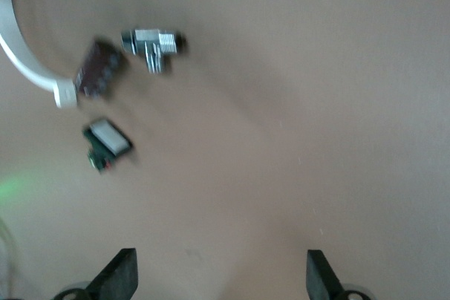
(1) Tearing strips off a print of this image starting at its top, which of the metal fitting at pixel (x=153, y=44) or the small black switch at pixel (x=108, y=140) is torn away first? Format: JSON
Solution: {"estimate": "the metal fitting"}
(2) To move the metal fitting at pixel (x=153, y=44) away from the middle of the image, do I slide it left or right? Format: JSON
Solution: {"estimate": "left"}
